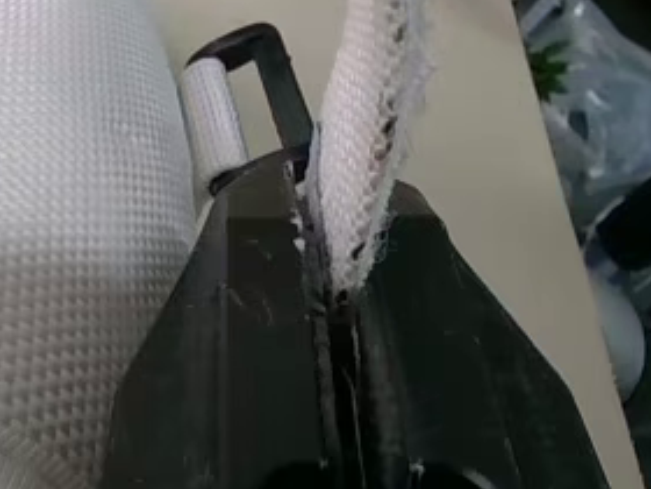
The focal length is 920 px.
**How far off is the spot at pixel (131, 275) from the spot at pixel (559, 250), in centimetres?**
17.6

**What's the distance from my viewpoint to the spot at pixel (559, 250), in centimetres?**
24.3

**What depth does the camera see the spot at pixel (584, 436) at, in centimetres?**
6.7

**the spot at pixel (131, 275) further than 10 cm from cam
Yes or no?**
no

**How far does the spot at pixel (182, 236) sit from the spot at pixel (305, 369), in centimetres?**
3.9

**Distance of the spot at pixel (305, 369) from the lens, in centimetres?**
6.4

